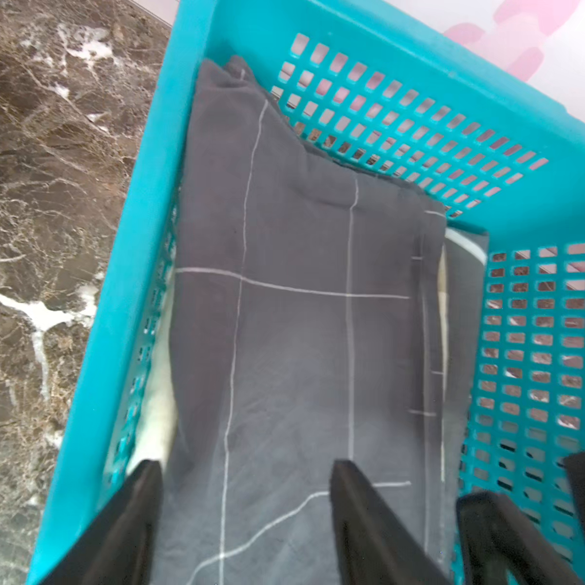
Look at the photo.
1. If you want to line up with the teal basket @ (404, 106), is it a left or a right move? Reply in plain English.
To center on the teal basket @ (404, 106), the arm must translate right.
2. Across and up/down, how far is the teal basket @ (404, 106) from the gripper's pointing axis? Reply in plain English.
The alignment correction needed for the teal basket @ (404, 106) in gripper coordinates is 8.2 cm to the right and 9.2 cm up.
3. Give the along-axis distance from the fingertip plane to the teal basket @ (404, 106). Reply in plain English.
The along-axis distance from the fingertips to the teal basket @ (404, 106) works out to 13.1 cm.
